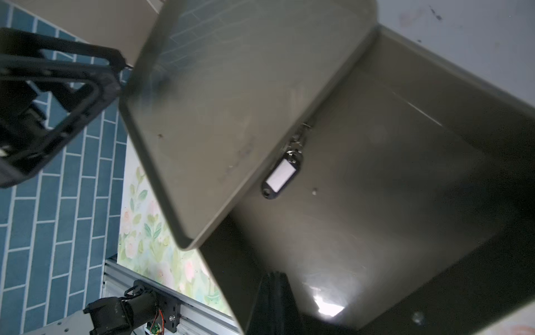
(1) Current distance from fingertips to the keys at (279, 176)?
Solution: 9.5 centimeters, roughly.
